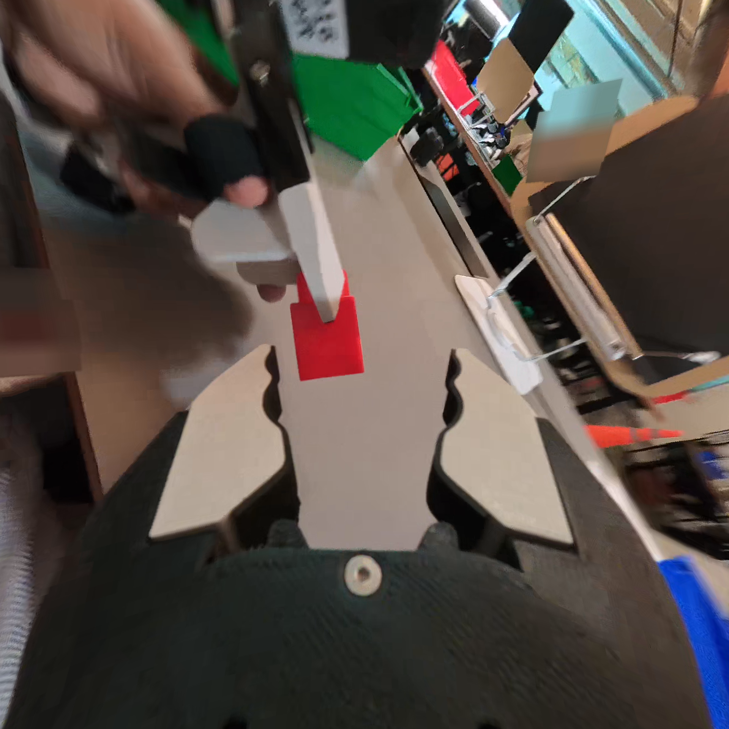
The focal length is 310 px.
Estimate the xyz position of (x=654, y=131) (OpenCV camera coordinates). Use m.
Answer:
(0.362, -0.291, 0.382)

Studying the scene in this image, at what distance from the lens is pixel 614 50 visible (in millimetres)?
4826

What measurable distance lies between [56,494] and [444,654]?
6.79 inches

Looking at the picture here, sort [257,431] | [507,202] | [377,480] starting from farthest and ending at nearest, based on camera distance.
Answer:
[507,202]
[377,480]
[257,431]

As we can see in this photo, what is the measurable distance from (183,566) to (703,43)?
6.027 meters

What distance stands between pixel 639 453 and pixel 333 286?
5.283 metres

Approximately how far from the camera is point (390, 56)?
0.164 m

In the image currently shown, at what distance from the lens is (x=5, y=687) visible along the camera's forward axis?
11.0 cm

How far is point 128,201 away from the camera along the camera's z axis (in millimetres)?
163

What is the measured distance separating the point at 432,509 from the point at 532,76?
7.299 ft

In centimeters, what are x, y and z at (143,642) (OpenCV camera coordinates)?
(-3.1, 3.9, 4.3)

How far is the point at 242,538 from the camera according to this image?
6.5 centimetres

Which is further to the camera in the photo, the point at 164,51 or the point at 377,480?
the point at 377,480

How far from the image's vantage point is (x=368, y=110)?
38.8cm

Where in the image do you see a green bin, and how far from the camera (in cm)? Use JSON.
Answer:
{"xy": [347, 106], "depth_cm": 37.5}

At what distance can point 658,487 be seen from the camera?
11.140 feet

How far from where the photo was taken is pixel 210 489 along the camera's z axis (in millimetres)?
68

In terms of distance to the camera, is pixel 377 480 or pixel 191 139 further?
pixel 377 480
